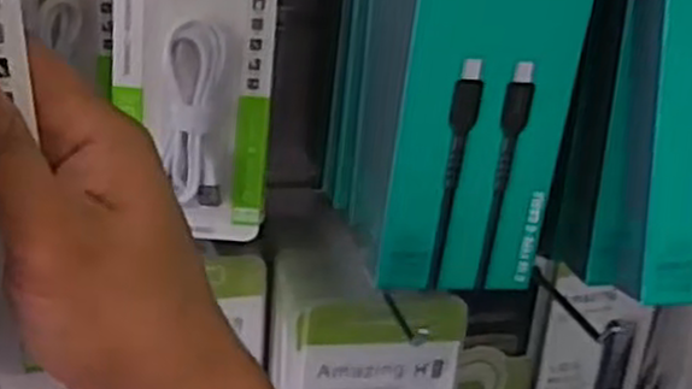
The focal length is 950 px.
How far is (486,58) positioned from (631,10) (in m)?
0.060

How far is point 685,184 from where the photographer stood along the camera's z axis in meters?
0.368

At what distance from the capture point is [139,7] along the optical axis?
18.16 inches

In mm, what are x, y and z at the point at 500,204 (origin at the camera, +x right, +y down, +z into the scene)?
(64, 4, 399)

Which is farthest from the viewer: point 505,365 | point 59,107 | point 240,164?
point 505,365

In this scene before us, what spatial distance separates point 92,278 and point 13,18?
8.3 centimetres

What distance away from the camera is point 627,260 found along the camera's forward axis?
385mm

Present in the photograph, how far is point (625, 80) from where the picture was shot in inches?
15.11

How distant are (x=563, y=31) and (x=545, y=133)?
41 millimetres

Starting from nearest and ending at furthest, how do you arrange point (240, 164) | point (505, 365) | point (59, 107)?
point (59, 107)
point (240, 164)
point (505, 365)

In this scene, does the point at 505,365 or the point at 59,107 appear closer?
the point at 59,107

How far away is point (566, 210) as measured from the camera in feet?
1.426

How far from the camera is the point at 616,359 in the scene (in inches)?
26.08

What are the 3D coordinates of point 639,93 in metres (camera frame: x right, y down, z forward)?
(0.113, -0.039, 0.374)

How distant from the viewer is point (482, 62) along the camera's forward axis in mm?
372

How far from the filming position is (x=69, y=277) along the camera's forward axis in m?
0.258

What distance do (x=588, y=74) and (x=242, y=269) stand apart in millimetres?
229

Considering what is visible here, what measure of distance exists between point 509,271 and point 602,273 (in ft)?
0.128

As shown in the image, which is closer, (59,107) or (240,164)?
(59,107)

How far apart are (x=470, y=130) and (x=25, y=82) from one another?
0.583 ft

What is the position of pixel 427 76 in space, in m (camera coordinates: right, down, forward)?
(0.031, -0.045, 0.370)

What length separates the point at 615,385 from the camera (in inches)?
26.48
